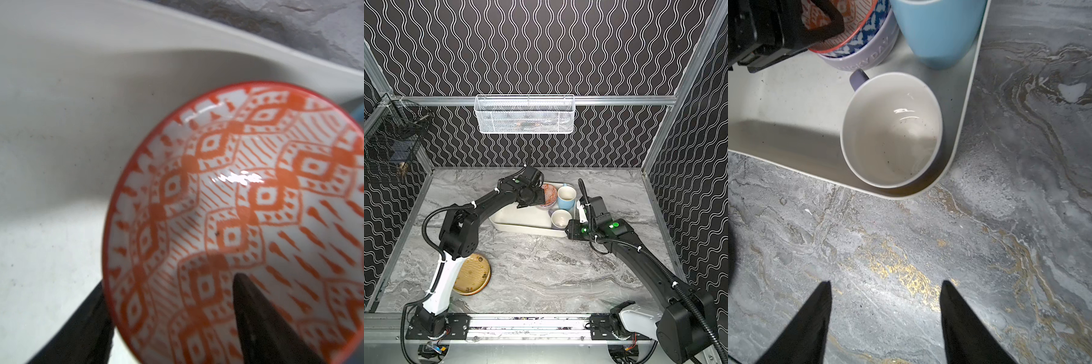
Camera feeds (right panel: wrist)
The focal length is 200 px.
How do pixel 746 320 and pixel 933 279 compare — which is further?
pixel 746 320

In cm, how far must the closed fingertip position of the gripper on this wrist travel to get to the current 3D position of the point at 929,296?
16.0

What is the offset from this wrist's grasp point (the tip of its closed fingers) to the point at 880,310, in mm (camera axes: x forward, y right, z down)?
(151, -23, 96)

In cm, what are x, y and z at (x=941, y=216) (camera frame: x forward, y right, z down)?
(23.5, 3.3, 3.5)

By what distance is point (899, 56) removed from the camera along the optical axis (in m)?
0.257

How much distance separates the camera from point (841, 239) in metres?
0.264

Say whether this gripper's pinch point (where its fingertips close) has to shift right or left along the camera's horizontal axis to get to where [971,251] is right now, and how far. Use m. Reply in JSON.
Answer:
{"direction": "right", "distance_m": 0.076}

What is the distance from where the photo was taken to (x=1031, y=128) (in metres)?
0.220

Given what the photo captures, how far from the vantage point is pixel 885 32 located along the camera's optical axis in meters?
0.200

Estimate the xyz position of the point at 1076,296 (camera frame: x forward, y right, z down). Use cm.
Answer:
(20.4, 14.6, 9.4)

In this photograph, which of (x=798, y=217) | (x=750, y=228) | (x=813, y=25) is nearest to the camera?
(x=813, y=25)

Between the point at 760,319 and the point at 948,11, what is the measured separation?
1.413 ft

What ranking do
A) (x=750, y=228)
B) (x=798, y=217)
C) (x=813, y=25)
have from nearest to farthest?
1. (x=813, y=25)
2. (x=798, y=217)
3. (x=750, y=228)

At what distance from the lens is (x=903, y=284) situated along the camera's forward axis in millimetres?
241

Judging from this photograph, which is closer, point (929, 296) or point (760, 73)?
point (929, 296)

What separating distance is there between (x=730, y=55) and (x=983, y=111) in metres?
0.249

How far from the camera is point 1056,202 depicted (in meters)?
0.211

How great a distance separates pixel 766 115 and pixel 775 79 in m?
0.057

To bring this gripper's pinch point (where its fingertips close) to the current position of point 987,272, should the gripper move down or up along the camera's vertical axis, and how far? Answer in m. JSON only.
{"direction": "down", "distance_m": 0.038}

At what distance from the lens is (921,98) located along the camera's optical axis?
17.6 cm

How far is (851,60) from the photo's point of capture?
0.209 meters

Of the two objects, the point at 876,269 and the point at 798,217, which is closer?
the point at 876,269

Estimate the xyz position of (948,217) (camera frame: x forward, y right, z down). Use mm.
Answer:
(234, 41, 37)

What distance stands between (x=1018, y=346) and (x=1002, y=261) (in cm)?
7.2

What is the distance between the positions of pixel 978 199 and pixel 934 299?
0.113m

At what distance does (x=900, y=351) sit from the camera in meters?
0.238

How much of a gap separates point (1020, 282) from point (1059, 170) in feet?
0.353
